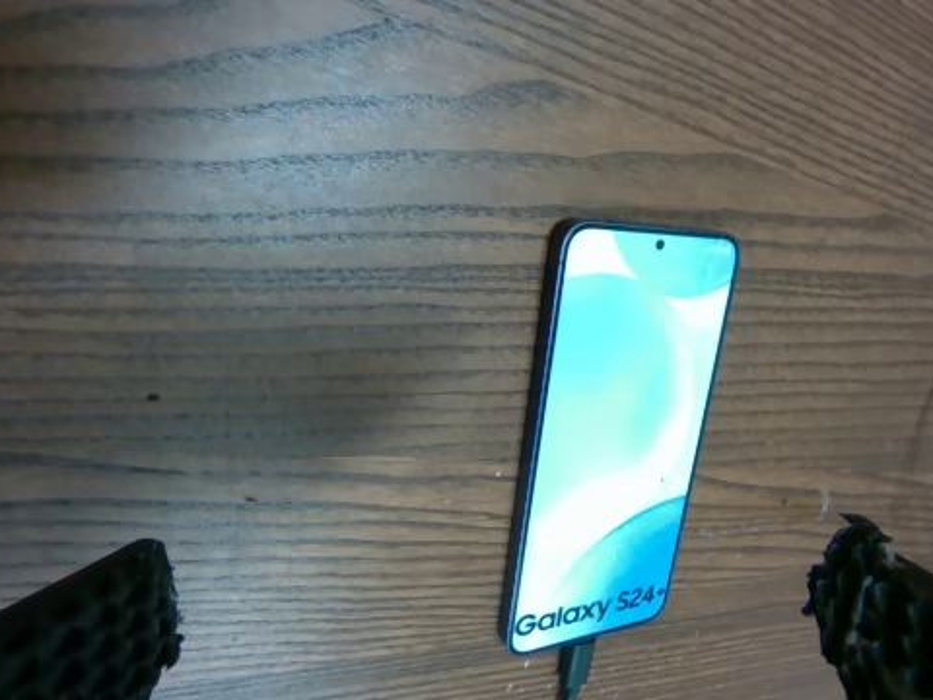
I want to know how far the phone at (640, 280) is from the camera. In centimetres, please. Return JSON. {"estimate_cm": 20.5}
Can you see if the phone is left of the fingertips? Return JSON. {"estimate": false}
